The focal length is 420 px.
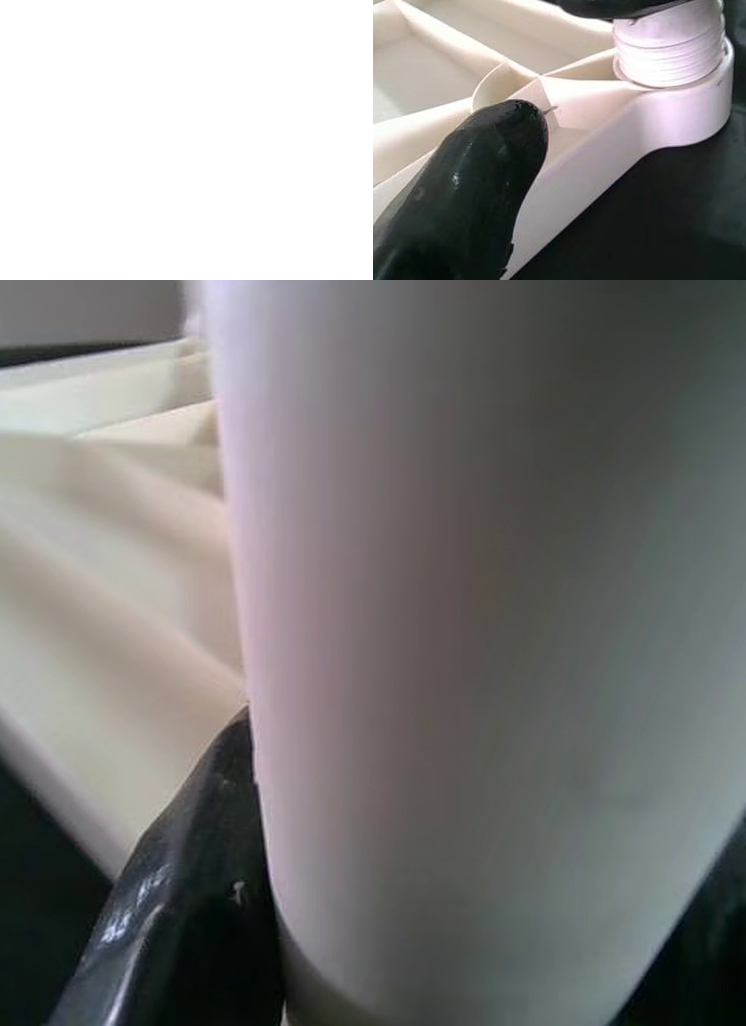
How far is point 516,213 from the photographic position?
88 millimetres

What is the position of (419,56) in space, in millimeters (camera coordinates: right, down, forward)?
(-102, -62, 319)

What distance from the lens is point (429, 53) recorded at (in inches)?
12.48

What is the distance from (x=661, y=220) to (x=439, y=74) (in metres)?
0.185

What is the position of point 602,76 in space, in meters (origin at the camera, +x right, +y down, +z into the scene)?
(0.022, -0.032, 0.209)

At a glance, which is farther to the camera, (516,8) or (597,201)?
(516,8)

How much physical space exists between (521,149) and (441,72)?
0.725 feet

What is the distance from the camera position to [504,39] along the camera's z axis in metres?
0.310

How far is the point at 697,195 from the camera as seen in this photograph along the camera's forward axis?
178 mm

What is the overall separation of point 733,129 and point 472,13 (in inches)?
9.65

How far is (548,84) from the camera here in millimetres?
208

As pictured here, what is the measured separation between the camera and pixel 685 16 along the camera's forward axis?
16.7cm

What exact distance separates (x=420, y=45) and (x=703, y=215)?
254 millimetres

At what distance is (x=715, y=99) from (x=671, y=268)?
81 millimetres

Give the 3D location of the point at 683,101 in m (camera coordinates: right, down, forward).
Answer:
(0.058, -0.018, 0.189)

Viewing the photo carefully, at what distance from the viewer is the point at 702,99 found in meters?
0.189

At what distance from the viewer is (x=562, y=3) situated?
5.41 inches

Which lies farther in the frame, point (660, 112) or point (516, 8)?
point (516, 8)

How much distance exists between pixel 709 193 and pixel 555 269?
72 millimetres

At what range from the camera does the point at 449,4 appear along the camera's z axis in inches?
14.72

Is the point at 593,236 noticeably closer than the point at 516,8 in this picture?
Yes
